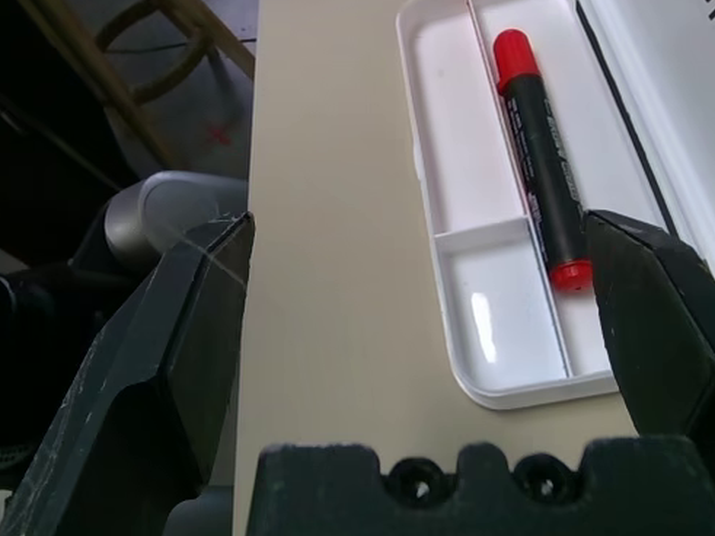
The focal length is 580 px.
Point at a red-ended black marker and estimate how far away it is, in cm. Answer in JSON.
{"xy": [555, 207], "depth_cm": 20.8}
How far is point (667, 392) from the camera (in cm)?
8.7
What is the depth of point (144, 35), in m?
1.60
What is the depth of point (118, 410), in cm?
7.3
